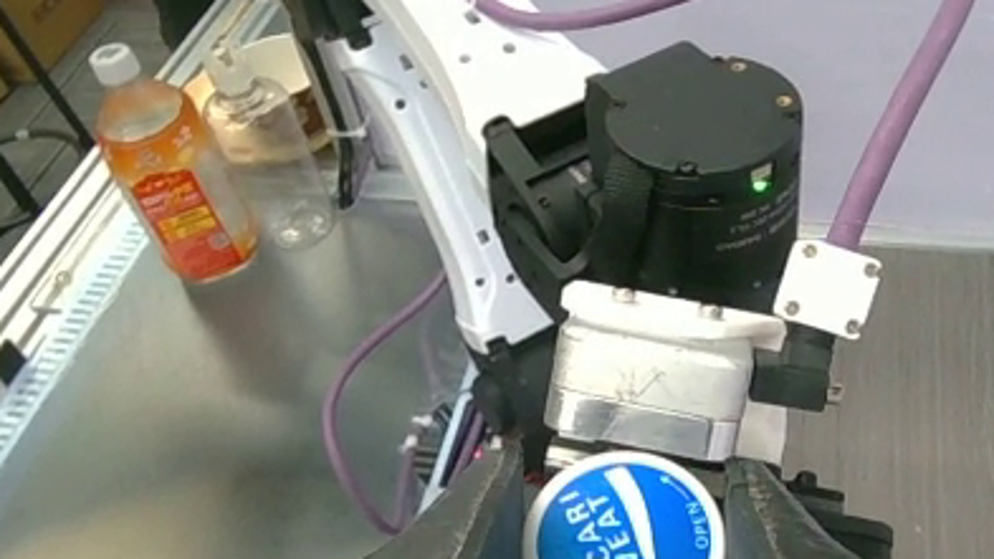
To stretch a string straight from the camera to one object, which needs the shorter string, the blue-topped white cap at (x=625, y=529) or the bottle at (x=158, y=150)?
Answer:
The blue-topped white cap
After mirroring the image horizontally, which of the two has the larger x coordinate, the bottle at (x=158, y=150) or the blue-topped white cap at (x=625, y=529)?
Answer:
The bottle
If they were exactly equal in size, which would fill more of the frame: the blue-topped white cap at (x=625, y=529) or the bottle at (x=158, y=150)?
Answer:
The blue-topped white cap
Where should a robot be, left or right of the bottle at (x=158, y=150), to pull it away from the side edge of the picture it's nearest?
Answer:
Right
